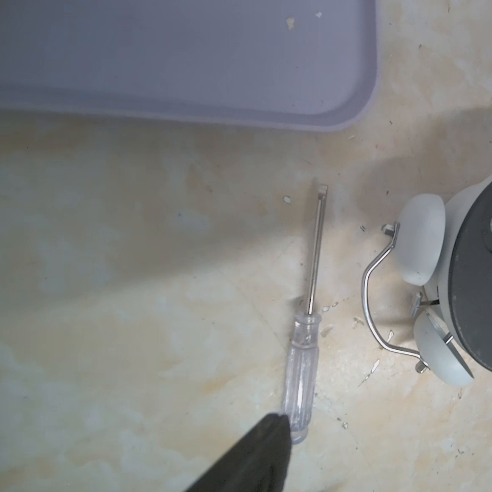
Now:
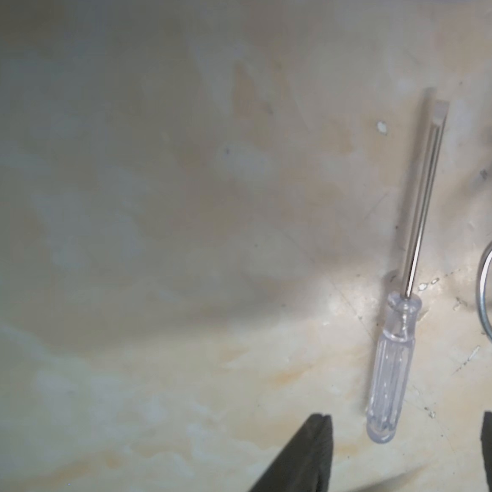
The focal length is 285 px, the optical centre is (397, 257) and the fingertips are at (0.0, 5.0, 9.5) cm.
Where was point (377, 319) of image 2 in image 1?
[290, 335]
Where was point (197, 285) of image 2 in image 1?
[146, 306]
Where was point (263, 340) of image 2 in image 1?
[195, 352]
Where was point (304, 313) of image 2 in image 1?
[230, 330]
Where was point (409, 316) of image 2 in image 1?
[311, 327]
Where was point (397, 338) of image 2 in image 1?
[302, 345]
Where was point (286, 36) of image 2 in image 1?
[223, 150]
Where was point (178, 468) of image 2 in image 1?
[105, 478]
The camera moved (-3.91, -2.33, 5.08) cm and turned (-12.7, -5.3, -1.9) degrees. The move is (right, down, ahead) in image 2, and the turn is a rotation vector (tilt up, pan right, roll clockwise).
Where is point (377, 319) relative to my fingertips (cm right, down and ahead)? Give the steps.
Match in image 1: (290, 335)
Lens distortion: small
With the camera's turn undone = (290, 335) rotated by (12.7, 5.3, 1.9) degrees = (321, 266)
Parallax in x = 321 - 377 = -56 px
Pixels from centre = 321 - 397 = -76 px
Depth = (focal length * move right - pixels from centre * move ahead) / parallax = (285 * (-3.91) - (-76) * 5.08) / (-56) = (-1114.35 - (-386.08)) / (-56) = -728.27 / (-56) = 13.0 cm
Right of the camera ~ -0.9 cm
Down from the camera ~ 2.6 cm
From the fingertips = (right, down, depth) - fingertips = (-0.9, 2.6, 13.0) - (0.0, 5.0, 9.5) = (-0.9, -2.4, 3.5) cm
If I closed now, would that point be between the fingertips? no
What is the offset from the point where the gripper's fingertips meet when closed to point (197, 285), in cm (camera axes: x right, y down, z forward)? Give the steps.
Match in image 1: (146, 306)
Lens distortion: small
With the camera's turn undone = (146, 306) rotated by (12.7, 5.3, 1.9) degrees = (191, 234)
Parallax in y = 234 - 285 = -51 px
Pixels from centre = 234 - 257 = -23 px
Depth = (focal length * move down - pixels from centre * move ahead) / parallax = (285 * (-2.33) - (-23) * 5.08) / (-51) = (-664.05 - (-116.84)) / (-51) = -547.21 / (-51) = 10.7 cm
Right of the camera = (x - centre x) * depth / focal length = (197 - 397) * 10.7 / 285 = -7.5 cm
Down from the camera = (y - centre y) * depth / focal length = (285 - 257) * 10.7 / 285 = 1.1 cm
From the fingertips = (right, down, depth) - fingertips = (-7.5, 1.1, 10.7) - (0.0, 5.0, 9.5) = (-7.5, -3.9, 1.2) cm
If I closed now, would that point be between the fingertips? no
